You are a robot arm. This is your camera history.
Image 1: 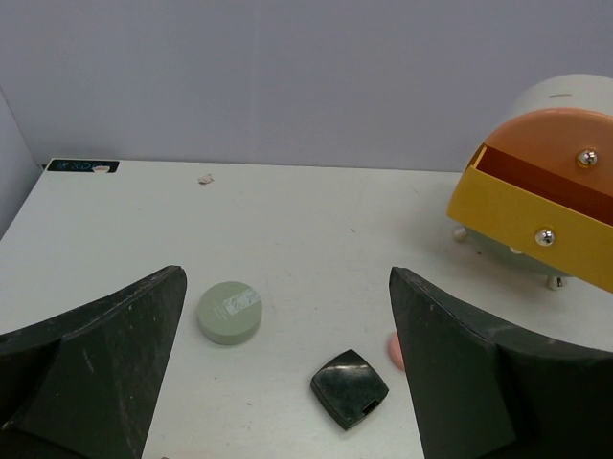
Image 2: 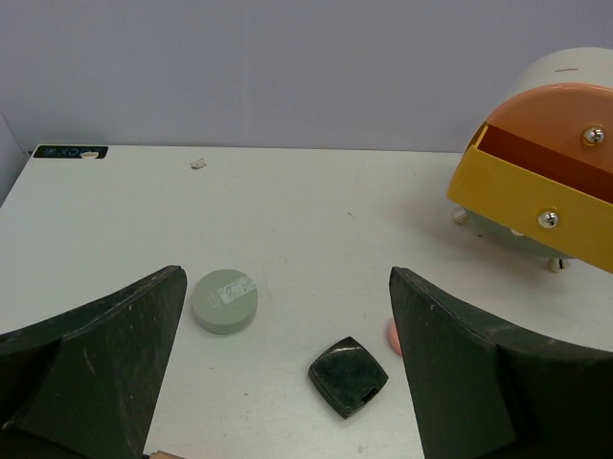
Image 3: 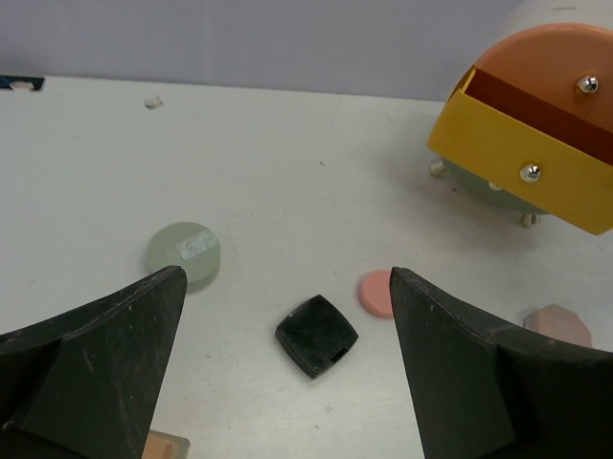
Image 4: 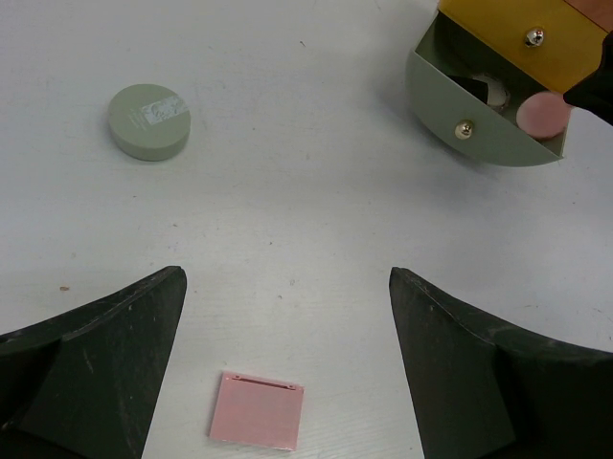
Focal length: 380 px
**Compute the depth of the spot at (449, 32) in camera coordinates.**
Approx. 49.3cm

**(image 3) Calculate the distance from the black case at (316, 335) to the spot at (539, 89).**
Approx. 36.3cm

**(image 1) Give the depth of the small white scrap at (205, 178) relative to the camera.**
Approx. 65.3cm

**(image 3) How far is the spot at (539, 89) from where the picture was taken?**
Approx. 41.2cm

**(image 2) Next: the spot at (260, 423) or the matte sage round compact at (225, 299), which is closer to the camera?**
The spot at (260, 423)

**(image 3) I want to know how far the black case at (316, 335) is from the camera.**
Approx. 37.7cm

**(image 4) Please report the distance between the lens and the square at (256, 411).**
Approx. 31.5cm

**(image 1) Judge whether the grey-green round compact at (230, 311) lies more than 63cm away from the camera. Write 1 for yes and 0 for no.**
0

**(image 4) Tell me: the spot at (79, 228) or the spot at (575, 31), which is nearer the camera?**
The spot at (79, 228)

